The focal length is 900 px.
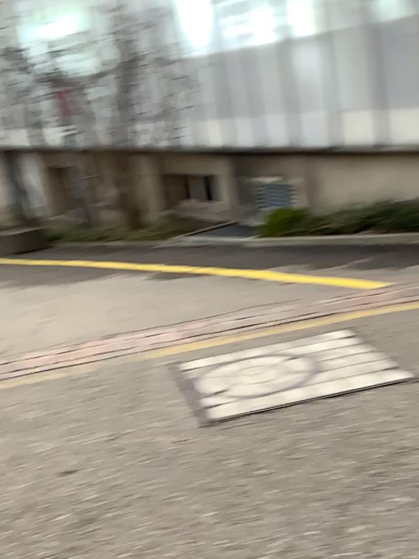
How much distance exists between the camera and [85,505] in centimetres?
360

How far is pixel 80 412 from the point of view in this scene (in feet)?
15.5

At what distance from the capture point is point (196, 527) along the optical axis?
327 centimetres

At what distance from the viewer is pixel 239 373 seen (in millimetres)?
4944

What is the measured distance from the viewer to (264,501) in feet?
11.1

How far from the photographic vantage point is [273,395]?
4514 mm
